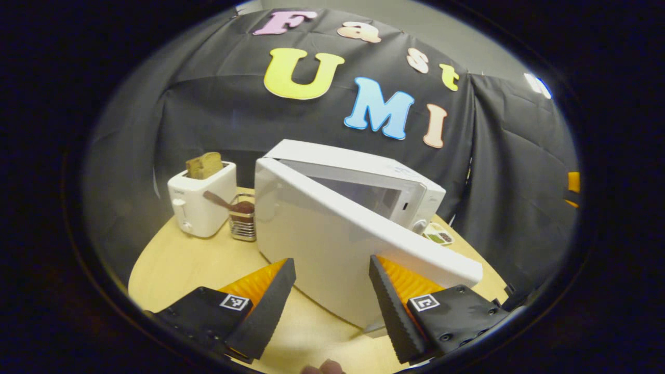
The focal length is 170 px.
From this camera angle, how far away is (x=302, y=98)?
614 mm

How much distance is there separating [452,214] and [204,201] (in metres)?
1.504

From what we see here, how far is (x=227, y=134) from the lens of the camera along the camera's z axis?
0.564 m

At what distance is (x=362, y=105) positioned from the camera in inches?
27.64

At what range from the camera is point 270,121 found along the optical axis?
61.3cm

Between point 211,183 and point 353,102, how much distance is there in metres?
0.699

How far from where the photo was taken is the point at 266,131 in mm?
625

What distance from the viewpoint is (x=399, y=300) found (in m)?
0.073

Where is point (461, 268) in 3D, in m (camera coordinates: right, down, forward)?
(0.112, 0.078, 0.097)

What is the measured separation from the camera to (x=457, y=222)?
3.385 feet

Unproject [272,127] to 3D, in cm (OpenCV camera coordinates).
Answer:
(-26.1, -30.7, 62.7)

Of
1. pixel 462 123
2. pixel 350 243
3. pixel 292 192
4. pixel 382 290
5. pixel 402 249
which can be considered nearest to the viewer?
pixel 382 290

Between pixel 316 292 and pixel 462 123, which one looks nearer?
pixel 316 292

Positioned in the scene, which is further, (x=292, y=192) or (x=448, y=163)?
(x=448, y=163)

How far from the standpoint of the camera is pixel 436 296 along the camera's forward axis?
63 mm

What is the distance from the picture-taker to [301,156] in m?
0.350

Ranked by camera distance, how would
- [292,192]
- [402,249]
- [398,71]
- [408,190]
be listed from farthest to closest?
1. [398,71]
2. [408,190]
3. [292,192]
4. [402,249]

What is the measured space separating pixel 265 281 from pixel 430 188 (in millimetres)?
396

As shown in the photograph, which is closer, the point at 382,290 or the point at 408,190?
the point at 382,290

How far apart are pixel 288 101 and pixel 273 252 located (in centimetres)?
65.2

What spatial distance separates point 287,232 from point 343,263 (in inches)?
4.29

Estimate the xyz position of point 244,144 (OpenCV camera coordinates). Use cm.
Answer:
(-38.0, -22.3, 60.9)

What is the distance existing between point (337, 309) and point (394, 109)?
0.953 m
